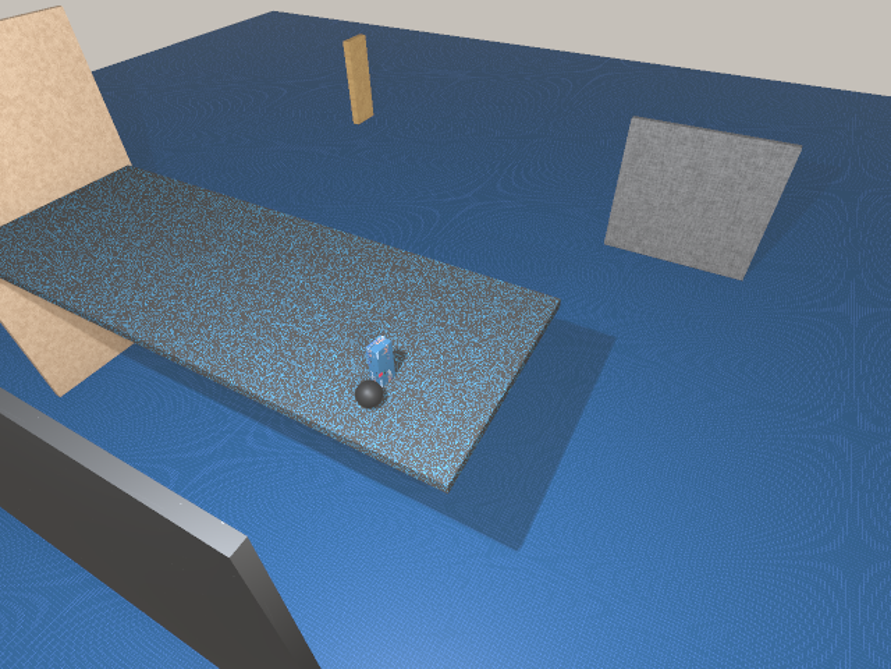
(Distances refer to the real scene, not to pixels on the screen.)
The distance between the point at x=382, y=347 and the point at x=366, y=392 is 3.6 inches.
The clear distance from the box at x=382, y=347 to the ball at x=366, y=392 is 0.6 inches.
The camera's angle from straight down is 47 degrees.
